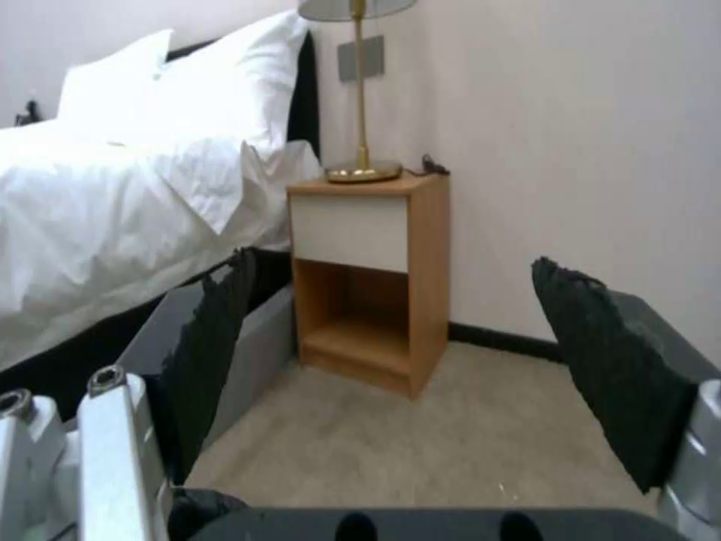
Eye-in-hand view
Input: how far is the spot at pixel (57, 60) from the spot at pixel (435, 414) in real life
Report lengths in metres.
Output: 2.519 m.
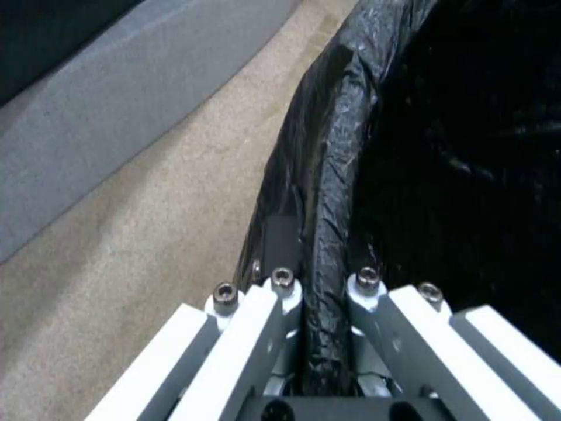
Input: how far is the spot at pixel (2, 149) from the spot at pixel (231, 24) in real life
Report lengths in metres.
Output: 0.402 m.
